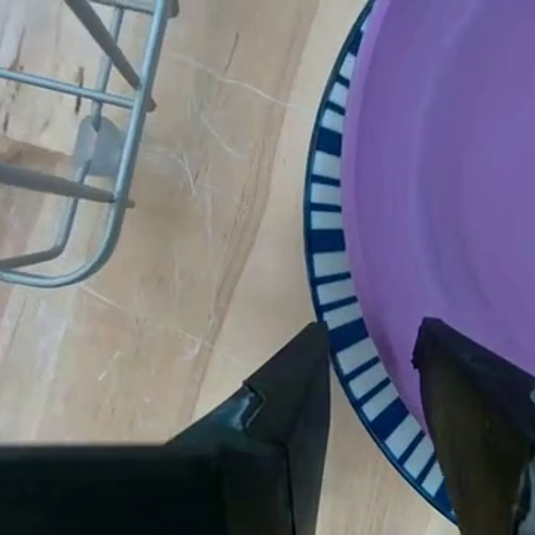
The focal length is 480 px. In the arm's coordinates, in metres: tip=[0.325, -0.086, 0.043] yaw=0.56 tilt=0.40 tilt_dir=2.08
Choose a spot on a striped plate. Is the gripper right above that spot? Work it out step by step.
Striped plate: at (391, 424)
Where the gripper would land: (364, 342)
Error right in the image ≈ 0.008 m
Error up in the image ≈ -0.023 m
Image right, in the arm's axes = (cos(yaw), sin(yaw)) = (cos(0.56), sin(0.56)) = (0.847, 0.531)
Image up, in the arm's axes = (-sin(yaw), cos(yaw)) = (-0.531, 0.847)
Move = error right × image right + error up × image up = 0.008 × (0.847, 0.531) + (-0.023) × (-0.531, 0.847) = (0.019, -0.015) m
New position = tip + move = (0.325, -0.086) + (0.019, -0.015) = (0.344, -0.101) m
Length of the move = √(0.019² + (-0.015)²) = 0.024 m
Lined up (within 0.02 m)? 0.024 ≥ 0.02, so no
